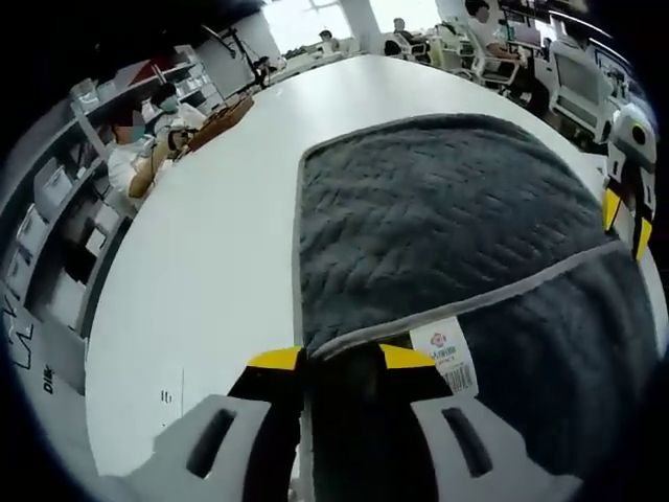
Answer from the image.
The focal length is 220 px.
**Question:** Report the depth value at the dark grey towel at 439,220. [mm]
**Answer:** approx. 161 mm

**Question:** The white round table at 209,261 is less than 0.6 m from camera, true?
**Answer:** yes

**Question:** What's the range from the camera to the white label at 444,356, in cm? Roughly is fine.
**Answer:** approx. 11 cm

